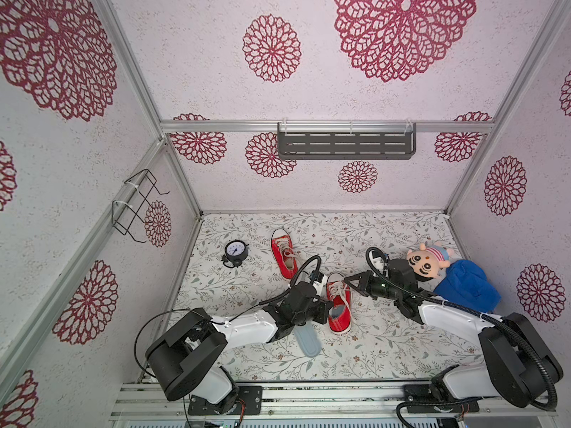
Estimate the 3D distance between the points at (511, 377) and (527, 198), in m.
0.646
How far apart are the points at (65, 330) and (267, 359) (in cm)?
50.8
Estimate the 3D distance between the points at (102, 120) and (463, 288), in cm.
123.5
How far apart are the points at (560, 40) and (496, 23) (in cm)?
17.6
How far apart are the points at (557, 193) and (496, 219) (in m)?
0.254
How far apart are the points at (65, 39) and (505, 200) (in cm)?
131.9
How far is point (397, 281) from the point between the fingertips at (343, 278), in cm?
19.6
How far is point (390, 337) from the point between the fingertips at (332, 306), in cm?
21.9
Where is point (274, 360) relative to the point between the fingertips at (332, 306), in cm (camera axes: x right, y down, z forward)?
-18.1, 16.0, -3.7
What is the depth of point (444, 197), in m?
1.231
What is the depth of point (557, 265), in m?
0.738
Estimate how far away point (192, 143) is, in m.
1.013
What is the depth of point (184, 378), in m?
0.429
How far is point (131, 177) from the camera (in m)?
0.815
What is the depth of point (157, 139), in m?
0.954
